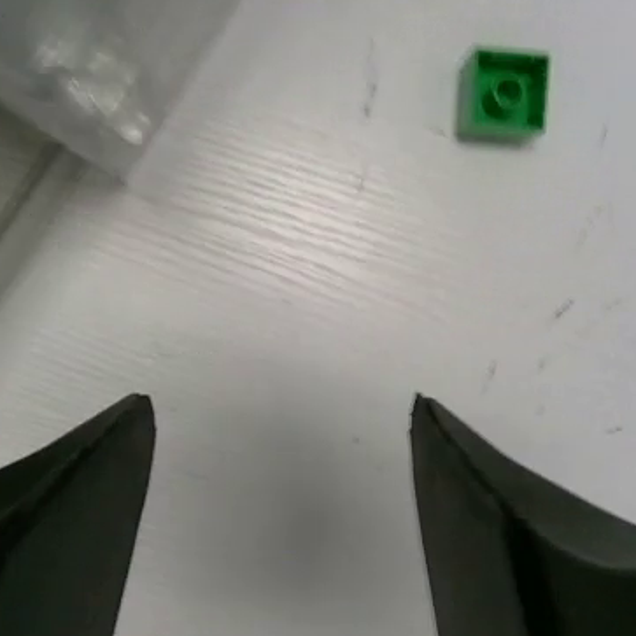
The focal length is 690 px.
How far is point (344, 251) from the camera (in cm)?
29.8
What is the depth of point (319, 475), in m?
0.304
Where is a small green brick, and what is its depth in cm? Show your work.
Position in the image: (503, 84)
Edge pixels: (499, 140), (505, 50)
Size in the image = sqrt((505 - 499)**2 + (140 - 50)**2) = 90 px
True size ~ 3.5 cm
Depth = focal length * true size / size in the image = 690 * 3.5 / 90 = 26.8 cm
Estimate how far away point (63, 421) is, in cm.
29.6
